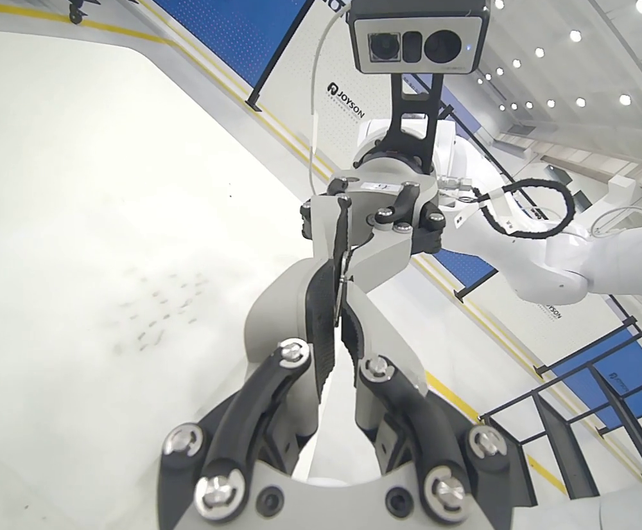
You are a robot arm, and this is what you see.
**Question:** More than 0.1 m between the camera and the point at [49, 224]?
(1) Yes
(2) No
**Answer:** 1

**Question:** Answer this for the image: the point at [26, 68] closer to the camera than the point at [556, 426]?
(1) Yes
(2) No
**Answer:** 1

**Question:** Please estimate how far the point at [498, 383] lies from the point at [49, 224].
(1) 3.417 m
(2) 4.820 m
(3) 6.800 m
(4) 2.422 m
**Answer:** 1

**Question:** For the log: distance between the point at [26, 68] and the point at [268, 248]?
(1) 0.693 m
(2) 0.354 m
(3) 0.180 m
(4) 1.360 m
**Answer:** 2

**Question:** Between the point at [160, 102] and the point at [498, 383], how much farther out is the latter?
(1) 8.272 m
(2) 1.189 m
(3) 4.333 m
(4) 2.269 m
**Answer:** 4

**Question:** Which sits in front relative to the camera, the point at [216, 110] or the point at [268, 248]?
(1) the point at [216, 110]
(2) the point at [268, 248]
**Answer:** 2

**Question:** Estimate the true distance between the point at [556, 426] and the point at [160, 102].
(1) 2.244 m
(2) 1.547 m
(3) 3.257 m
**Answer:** 1

